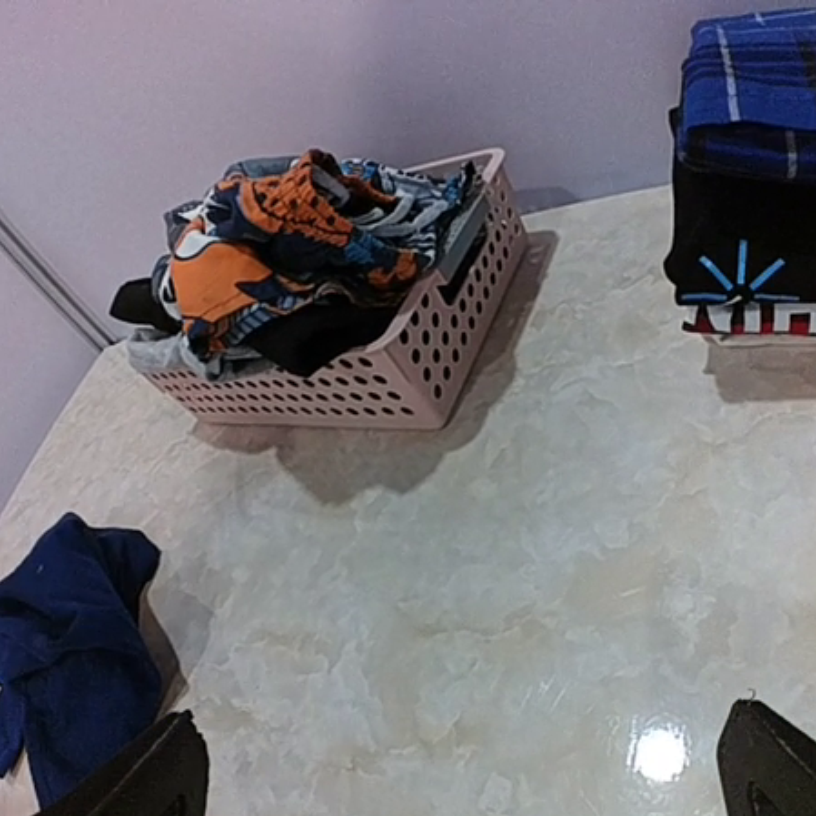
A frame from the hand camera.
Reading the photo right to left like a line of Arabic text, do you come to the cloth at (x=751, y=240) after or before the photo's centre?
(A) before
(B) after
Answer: A
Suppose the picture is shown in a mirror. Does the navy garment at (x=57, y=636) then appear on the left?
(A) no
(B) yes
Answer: A
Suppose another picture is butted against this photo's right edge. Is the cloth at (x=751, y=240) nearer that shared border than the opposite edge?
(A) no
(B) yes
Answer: B
